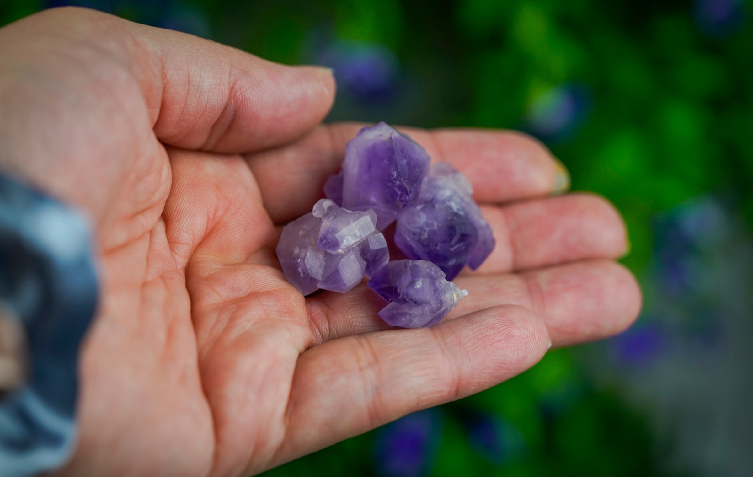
In terms of distance to the camera, which is greater: pixel <680, 101> or the dark purple crystal at <382, 173>? Answer in a sentence.
Answer: Comparing the dark purple crystal at <382, 173> and pixel <680, 101>, the more distant object is pixel <680, 101>.
Say the depth of the raw amethyst crystal at <444, 224>. (in centimetres) Answer in a sentence.
Answer: The distance from the camera to the raw amethyst crystal at <444, 224> comes out to 15.8 cm.
Camera distance of pixel <487, 174> (centimetres)? Tell me briefly.
Answer: Pixel <487, 174> sits 18.3 cm from the camera.
